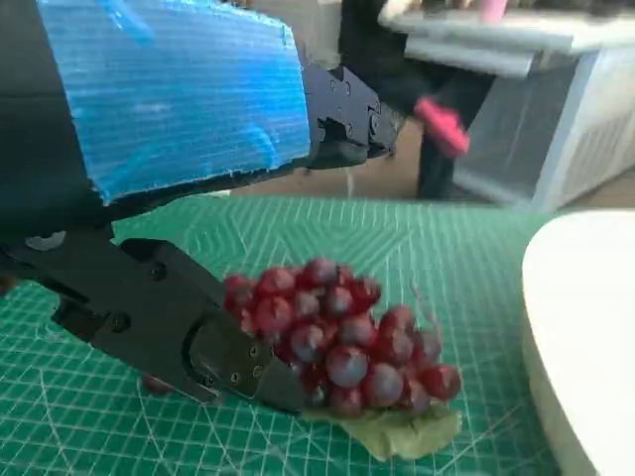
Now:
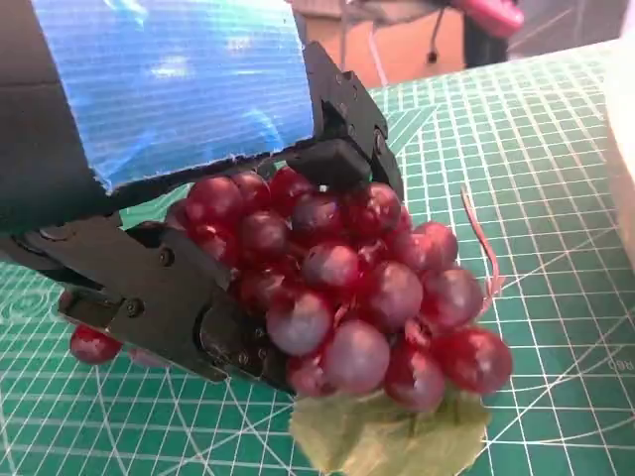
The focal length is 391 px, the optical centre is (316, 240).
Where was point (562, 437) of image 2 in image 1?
[479, 474]
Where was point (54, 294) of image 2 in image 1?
hidden
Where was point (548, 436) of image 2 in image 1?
[471, 472]
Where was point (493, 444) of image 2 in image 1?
[438, 475]
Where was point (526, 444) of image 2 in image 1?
out of view
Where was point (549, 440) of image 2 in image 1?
out of view
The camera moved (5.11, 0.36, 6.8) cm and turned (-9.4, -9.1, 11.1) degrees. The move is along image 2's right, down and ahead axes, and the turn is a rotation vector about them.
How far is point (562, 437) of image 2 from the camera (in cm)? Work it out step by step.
Match in image 1: (479, 474)
Lens distortion: small
With the camera's turn undone = (479, 474) rotated by (9.4, 9.1, -11.1) degrees = (579, 370)
Parallax in y = 370 - 437 = -67 px
Pixels from centre = 370 - 240 = 130 px
Depth = (focal length · move down - pixels from centre · move ahead) / parallax = (391 · 0.36 - 130 · 6.8) / (-67) = (140.76 - 884) / (-67) = -743.24 / (-67) = 11.1 cm
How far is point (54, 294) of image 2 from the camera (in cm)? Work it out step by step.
Match in image 1: hidden, so can't triangulate
Estimated depth ≈ 22.6 cm
